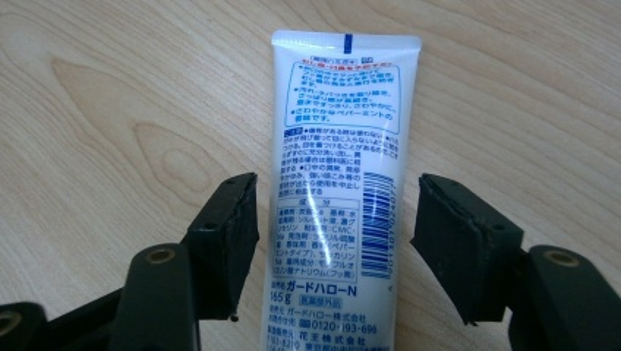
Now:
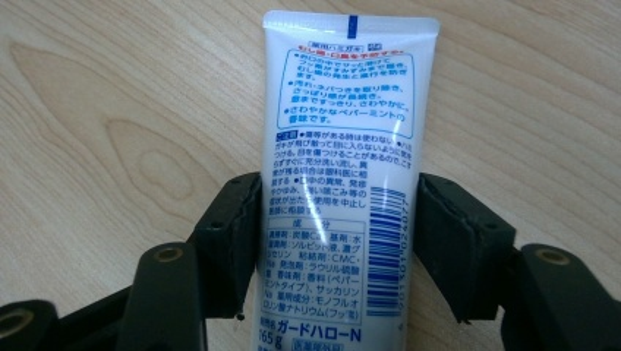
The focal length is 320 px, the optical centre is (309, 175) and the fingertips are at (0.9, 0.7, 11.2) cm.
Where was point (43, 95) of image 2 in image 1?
[79, 103]
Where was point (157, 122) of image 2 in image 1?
[179, 125]
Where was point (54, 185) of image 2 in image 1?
[88, 180]
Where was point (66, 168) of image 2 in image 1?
[98, 166]
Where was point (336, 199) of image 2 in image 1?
[335, 182]
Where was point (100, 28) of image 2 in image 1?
[130, 46]
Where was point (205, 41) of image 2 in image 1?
[221, 57]
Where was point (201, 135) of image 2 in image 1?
[217, 136]
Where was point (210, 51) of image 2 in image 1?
[225, 65]
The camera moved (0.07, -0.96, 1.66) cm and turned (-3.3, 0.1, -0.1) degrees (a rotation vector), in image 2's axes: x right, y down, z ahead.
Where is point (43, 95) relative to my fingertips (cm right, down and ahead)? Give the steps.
Match in image 1: (79, 103)
Lens distortion: small
Without the rotation = (79, 103) rotated by (3.3, -0.1, 0.1) degrees = (75, 83)
Disparity in x = 75 − 43 = 32 px
Pixels from centre = 75 − 309 = -234 px
Depth = (focal length × move right − pixels from centre × move ahead) ÷ disparity = (320 × 0.07 − (-234) × 1.66) ÷ 32 = (22.4 − (-388.44)) ÷ 32 = 410.84 ÷ 32 = 12.8 cm
Right of the camera ≈ -10.8 cm
Down from the camera ≈ -3.2 cm
From the fingertips = (right, down, depth) − fingertips = (-10.8, -3.2, 12.8) − (0.9, 0.7, 11.2) = (-11.7, -3.9, 1.6) cm
Would the fingertips close on that exact spot? no
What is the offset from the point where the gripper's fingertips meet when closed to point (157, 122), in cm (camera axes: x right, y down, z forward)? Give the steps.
Match in image 1: (179, 125)
Lens distortion: small
Without the rotation = (179, 125) rotated by (3.3, -0.1, 0.1) degrees = (177, 106)
Disparity in x = 177 − 157 = 20 px
Pixels from centre = 177 − 309 = -132 px
Depth = (focal length × move right − pixels from centre × move ahead) ÷ disparity = (320 × 0.07 − (-132) × 1.66) ÷ 20 = (22.4 − (-219.12)) ÷ 20 = 241.52 ÷ 20 = 12.1 cm
Right of the camera = (x − centre x) × depth ÷ focal length = (157 − 309) × 12.1 ÷ 320 = -5.7 cm
Down from the camera = (y − centre y) × depth ÷ focal length = (122 − 175) × 12.1 ÷ 320 = -2.0 cm
From the fingertips = (right, down, depth) − fingertips = (-5.7, -2.0, 12.1) − (0.9, 0.7, 11.2) = (-6.6, -2.7, 0.9) cm
Would the fingertips close on that exact spot? no
